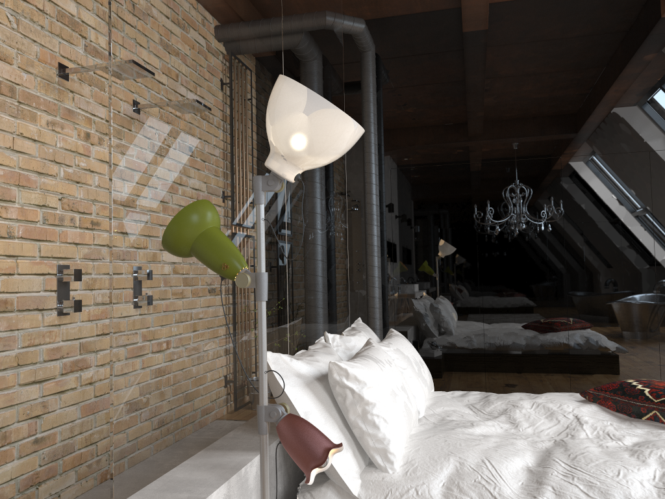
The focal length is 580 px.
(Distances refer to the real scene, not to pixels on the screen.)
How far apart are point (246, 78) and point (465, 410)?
1.85 metres

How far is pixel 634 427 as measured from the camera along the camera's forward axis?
2.53 meters

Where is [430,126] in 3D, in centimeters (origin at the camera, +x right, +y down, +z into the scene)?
(85, -107, 500)

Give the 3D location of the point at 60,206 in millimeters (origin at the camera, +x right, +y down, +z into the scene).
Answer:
(-1326, -208, 2811)

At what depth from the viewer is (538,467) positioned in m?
1.99

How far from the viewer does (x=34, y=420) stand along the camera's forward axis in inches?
102

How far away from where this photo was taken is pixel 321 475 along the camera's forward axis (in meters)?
2.08

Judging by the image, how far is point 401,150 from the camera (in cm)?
505

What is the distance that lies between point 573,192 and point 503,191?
0.54m

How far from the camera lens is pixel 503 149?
484 centimetres

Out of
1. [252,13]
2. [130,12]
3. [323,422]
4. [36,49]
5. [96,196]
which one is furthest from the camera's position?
[96,196]

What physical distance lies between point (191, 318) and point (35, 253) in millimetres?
1205

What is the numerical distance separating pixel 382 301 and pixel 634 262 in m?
2.04

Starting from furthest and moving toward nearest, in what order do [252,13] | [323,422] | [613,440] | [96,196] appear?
[96,196] > [252,13] > [613,440] > [323,422]

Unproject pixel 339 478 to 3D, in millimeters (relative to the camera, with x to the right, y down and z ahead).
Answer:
(22, 732, 1841)

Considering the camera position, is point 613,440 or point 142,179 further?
point 613,440

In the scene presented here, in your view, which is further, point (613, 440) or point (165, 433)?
point (613, 440)

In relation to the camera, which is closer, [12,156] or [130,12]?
[130,12]

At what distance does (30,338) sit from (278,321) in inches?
43.8

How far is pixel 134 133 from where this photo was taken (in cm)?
159

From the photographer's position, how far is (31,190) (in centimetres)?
264

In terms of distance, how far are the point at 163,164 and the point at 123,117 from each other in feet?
0.73

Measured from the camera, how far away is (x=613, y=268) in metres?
4.60
